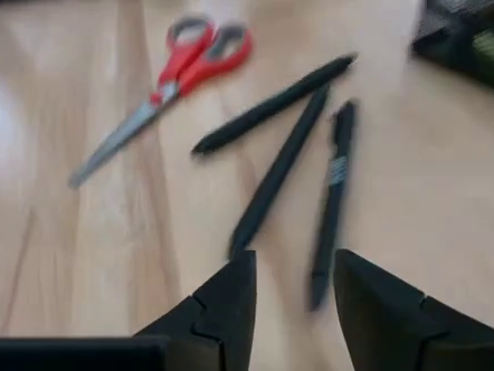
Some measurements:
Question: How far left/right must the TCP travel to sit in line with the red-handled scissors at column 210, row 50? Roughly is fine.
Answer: 5 cm left

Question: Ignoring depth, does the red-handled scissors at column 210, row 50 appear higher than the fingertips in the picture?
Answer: yes

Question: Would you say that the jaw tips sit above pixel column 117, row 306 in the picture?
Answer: yes

